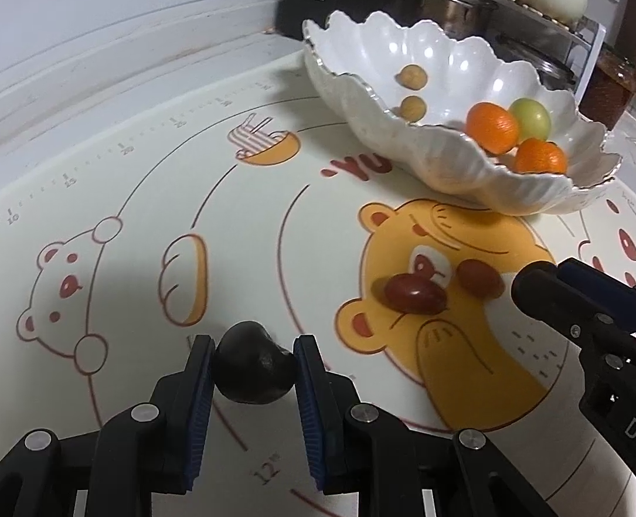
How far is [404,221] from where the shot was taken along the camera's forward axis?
0.720 ft

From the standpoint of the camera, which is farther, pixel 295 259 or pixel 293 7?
pixel 293 7

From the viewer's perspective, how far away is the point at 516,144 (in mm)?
257

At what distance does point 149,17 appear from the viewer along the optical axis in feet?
0.966

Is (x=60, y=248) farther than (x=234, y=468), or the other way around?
(x=60, y=248)

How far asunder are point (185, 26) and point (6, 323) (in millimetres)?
359

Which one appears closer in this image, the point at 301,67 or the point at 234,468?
the point at 234,468

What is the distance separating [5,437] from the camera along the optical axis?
100mm

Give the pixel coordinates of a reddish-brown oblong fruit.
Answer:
[415,294]

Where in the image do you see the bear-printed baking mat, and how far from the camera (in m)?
[35,183], 0.196 m

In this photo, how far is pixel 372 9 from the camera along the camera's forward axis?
1.404 feet

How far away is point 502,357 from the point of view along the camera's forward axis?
17.0 cm

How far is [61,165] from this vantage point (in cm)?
21.1

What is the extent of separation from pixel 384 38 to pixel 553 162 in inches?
8.26

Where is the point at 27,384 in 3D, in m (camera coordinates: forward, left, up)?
(0.119, 0.131, -0.060)

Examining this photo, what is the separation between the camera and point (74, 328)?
0.465 ft

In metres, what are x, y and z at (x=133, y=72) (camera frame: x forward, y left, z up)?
(0.309, 0.187, 0.199)

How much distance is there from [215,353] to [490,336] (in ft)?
0.476
